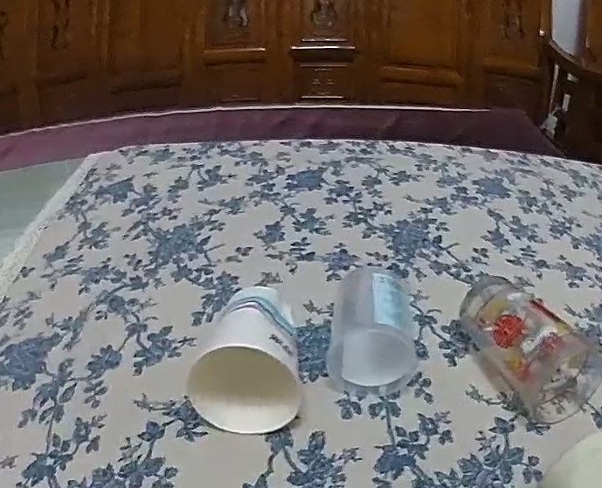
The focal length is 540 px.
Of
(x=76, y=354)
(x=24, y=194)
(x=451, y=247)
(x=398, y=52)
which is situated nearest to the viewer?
(x=76, y=354)

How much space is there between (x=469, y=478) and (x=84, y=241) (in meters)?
0.454

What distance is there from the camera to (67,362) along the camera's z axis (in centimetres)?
38.8

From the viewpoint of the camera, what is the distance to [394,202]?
60.9cm

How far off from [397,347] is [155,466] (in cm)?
17.3

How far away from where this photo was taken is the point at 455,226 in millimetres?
564

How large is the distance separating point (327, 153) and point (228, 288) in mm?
335

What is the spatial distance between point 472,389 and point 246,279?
218mm

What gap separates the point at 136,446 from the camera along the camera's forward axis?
0.318 metres

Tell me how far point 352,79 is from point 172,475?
48.28 inches

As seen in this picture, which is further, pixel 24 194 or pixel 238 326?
pixel 24 194

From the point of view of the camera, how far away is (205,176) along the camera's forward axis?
0.673 m

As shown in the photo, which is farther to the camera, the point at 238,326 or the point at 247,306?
the point at 247,306

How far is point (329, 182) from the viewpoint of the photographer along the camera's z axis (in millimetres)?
653

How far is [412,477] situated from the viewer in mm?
291

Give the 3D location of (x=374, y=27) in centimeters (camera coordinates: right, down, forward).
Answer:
(17.3, -57.9, 132.4)

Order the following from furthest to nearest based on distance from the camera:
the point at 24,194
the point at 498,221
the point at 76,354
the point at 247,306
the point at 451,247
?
the point at 24,194 → the point at 498,221 → the point at 451,247 → the point at 76,354 → the point at 247,306

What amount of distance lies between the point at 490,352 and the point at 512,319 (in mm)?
29

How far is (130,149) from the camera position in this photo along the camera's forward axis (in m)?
0.762

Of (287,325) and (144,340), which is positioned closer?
(287,325)

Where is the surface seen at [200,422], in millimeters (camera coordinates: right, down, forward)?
(-67, 114, 333)

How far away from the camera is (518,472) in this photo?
29.3 cm

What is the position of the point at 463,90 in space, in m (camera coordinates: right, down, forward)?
(0.411, -0.428, 1.352)
